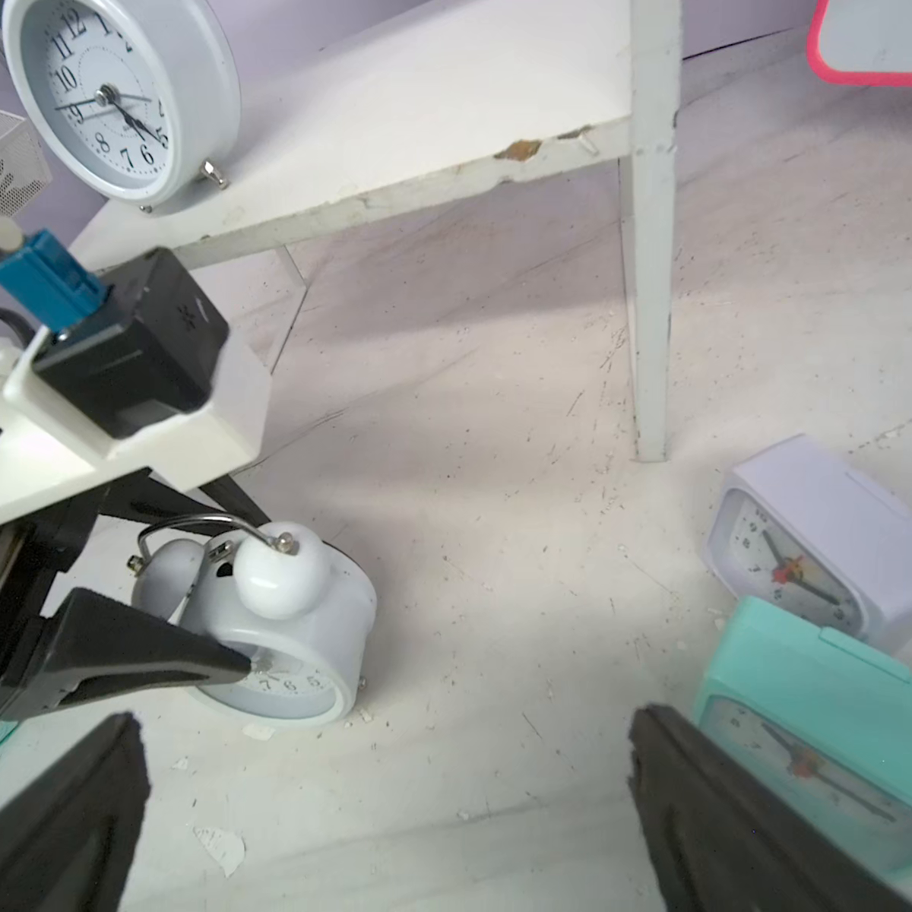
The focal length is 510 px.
**Question:** As the gripper's camera sees it, which way, up or down, to aim at the mint green square clock at <871, 748>?
**Answer:** down

**Question:** tcp to the pink-rimmed whiteboard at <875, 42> along the approach axis, how far
Give it in inches.
**Answer:** 11.2 inches

**Question:** What direction, left or right, puts the gripper in line with the mint green square clock at <871, 748>?
**Answer:** right

**Question:** What's the approach-axis offset to the mint green square clock at <871, 748> from the fingertips in inches?
**Answer:** 0.9 inches

**Question:** The pink-rimmed whiteboard is on the left or the right of the end effector?
**Answer:** right

**Question:** Fingertips: closer than 8 inches to the round white twin-bell alarm clock at <267, 590>? True or false?
**Answer:** true

